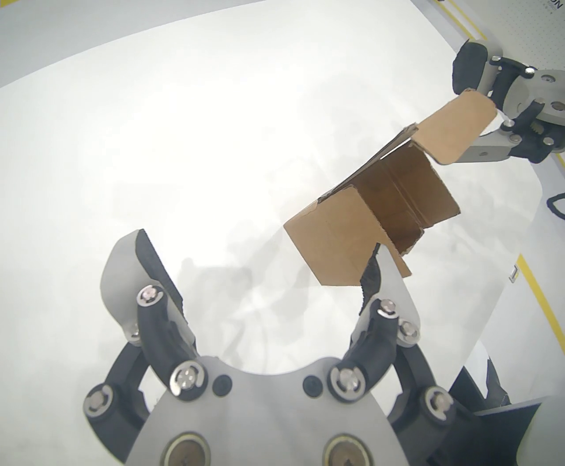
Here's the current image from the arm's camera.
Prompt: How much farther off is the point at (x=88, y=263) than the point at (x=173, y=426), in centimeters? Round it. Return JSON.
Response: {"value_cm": 13}

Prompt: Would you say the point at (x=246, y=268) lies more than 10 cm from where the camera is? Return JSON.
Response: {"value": true}

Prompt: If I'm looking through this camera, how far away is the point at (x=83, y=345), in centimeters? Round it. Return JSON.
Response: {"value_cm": 17}

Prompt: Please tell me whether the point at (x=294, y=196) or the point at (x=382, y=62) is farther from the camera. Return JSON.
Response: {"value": "point at (x=382, y=62)"}

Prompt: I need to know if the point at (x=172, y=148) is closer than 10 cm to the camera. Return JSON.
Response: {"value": false}

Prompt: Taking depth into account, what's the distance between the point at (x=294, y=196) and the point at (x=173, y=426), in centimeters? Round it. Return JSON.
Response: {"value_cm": 22}

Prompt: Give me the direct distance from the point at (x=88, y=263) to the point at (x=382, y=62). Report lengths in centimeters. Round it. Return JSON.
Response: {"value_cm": 50}

